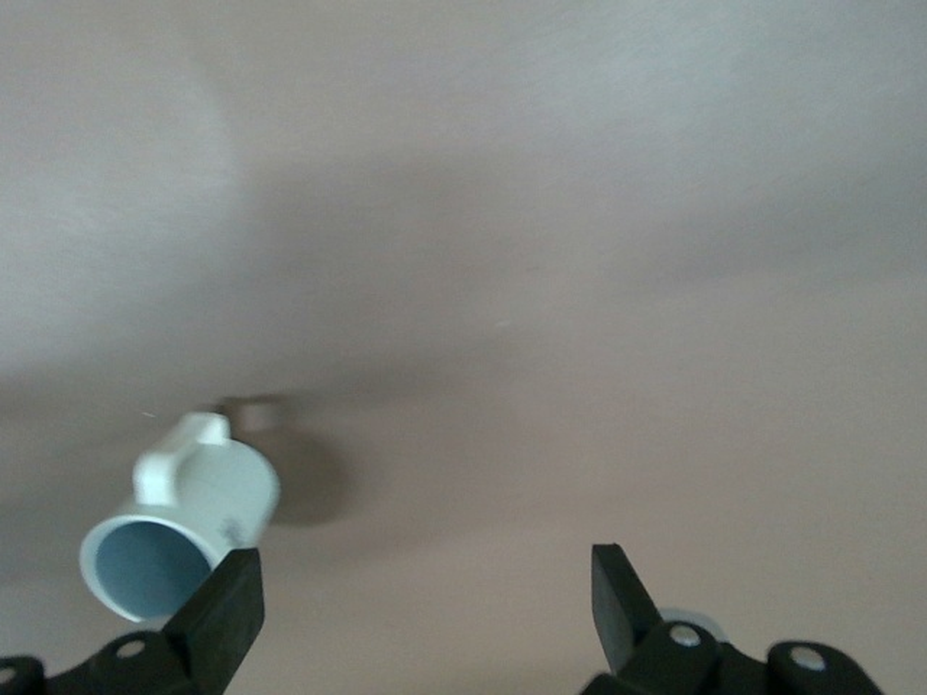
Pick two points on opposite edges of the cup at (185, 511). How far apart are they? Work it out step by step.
True size ~ 12.7 cm
Edge pixels: (94, 594), (253, 451)
Apparent size = sqrt((253 - 94)**2 + (594 - 451)**2) = 214 px
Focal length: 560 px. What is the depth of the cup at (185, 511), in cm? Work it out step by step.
Distance from the camera = focal length * true size / apparent size = 560 * 12.7 / 214 = 33.2 cm
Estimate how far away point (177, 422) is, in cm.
40.2
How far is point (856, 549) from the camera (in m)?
0.41
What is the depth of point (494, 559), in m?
0.43
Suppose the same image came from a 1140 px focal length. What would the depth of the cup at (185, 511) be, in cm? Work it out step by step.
Distance from the camera = focal length * true size / apparent size = 1140 * 12.7 / 214 = 67.7 cm
